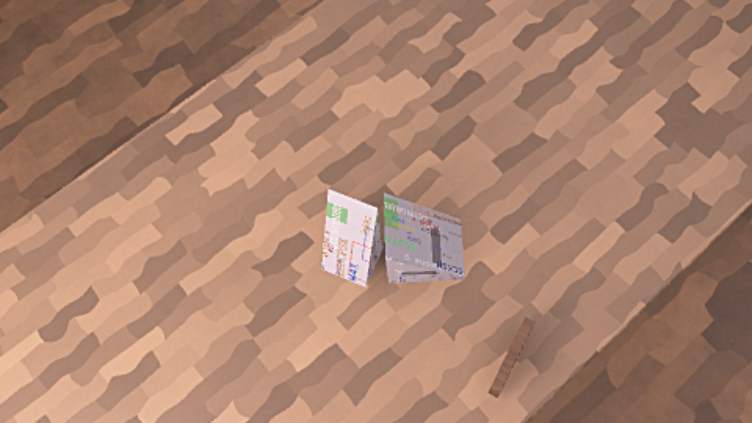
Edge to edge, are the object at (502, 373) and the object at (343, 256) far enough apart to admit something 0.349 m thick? no
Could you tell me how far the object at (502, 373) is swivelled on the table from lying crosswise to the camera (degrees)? around 60°
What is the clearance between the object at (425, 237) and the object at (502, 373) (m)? around 0.079 m
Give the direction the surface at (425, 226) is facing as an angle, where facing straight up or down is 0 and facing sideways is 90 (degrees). around 46°
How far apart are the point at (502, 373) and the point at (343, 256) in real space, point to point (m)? around 0.209 m
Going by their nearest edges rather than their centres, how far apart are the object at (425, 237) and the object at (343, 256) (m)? around 0.005 m
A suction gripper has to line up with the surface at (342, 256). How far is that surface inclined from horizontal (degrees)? around 68°
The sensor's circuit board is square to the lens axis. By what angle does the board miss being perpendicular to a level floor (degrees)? around 68°
